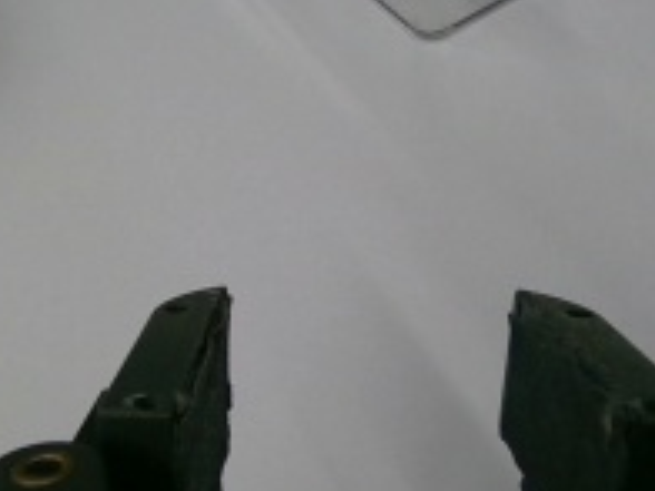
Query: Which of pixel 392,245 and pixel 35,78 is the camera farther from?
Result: pixel 35,78
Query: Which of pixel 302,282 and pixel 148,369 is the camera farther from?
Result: pixel 302,282
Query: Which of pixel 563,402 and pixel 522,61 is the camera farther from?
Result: pixel 522,61
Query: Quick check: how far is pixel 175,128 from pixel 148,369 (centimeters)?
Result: 18.8 centimetres
